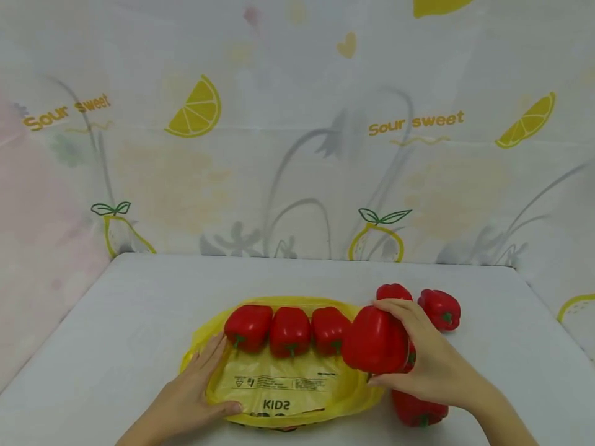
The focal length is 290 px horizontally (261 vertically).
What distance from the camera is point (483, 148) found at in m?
0.514

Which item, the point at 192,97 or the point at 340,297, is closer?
the point at 192,97

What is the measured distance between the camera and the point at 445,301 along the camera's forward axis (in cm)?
53.4

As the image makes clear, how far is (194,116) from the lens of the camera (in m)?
0.506

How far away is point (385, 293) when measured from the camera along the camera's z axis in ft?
1.842

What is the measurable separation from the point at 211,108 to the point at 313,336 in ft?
1.509

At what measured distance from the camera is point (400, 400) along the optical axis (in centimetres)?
40.6

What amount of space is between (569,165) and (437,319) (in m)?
0.405

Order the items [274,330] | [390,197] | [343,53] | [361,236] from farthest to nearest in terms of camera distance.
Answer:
[361,236], [390,197], [274,330], [343,53]

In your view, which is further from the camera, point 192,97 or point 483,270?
point 483,270

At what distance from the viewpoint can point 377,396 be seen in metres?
0.413

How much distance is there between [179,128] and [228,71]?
5.29 inches

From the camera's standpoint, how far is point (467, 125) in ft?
1.609

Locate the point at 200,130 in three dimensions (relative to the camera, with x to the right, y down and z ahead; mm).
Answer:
(-166, -178, 519)

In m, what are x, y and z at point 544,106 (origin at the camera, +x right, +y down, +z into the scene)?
(0.428, -0.224, 0.474)

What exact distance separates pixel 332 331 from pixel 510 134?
49.8 centimetres

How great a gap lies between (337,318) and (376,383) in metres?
0.179

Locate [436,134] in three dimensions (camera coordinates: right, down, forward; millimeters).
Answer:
(247, -174, 500)

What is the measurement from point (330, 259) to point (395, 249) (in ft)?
0.520

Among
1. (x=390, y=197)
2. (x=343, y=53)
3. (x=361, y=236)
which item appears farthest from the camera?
(x=361, y=236)

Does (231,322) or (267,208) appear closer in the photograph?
(231,322)

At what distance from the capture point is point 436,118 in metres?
0.485

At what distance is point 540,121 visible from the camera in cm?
48.7
